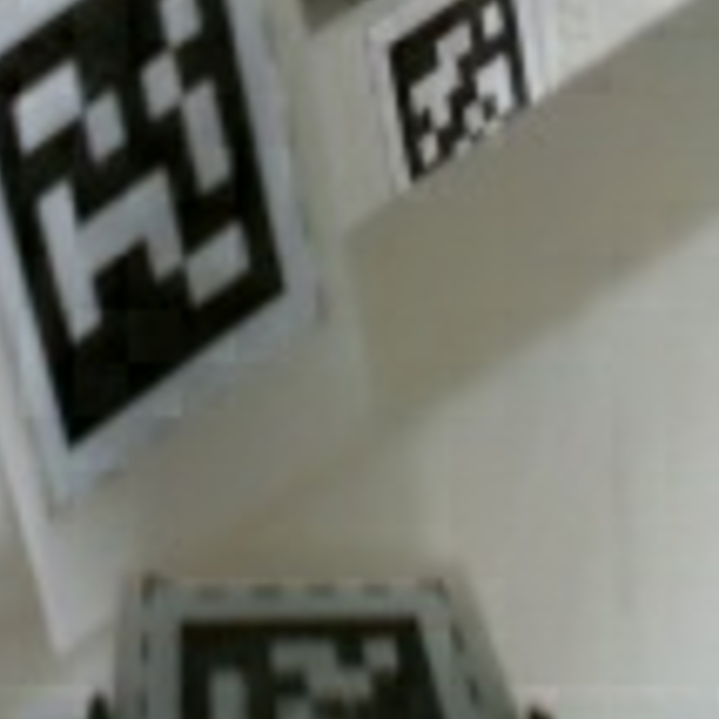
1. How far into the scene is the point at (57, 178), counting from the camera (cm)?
That's 8.4 cm.
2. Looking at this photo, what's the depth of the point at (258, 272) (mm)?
Looks like 91 mm.
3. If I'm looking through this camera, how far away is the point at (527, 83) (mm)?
About 170 mm from the camera.
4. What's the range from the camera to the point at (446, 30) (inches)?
The depth is 6.5 in.
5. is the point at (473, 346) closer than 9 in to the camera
Yes
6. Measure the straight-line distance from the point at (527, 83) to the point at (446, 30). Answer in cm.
approx 1.4 cm
